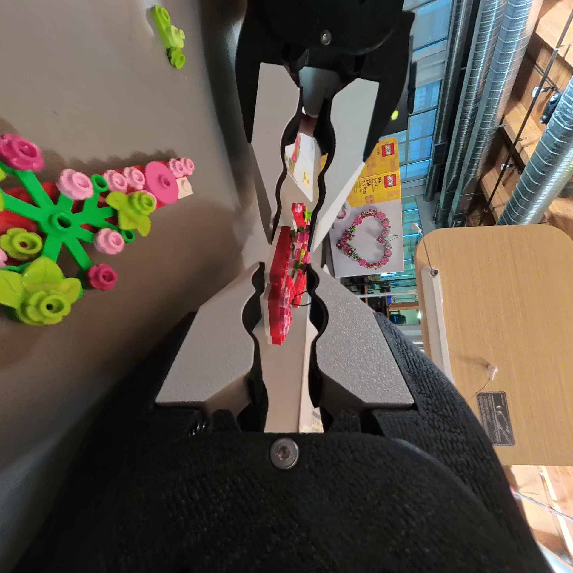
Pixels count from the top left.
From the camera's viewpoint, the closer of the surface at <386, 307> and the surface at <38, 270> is the surface at <38, 270>.
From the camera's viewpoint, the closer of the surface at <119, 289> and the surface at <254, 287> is the surface at <119, 289>.
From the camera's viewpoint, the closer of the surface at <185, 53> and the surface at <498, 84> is the surface at <185, 53>.
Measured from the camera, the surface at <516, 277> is 0.366 meters away.
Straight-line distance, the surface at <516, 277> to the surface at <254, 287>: 0.445 meters.
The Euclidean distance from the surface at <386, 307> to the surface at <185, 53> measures 5.227 meters.
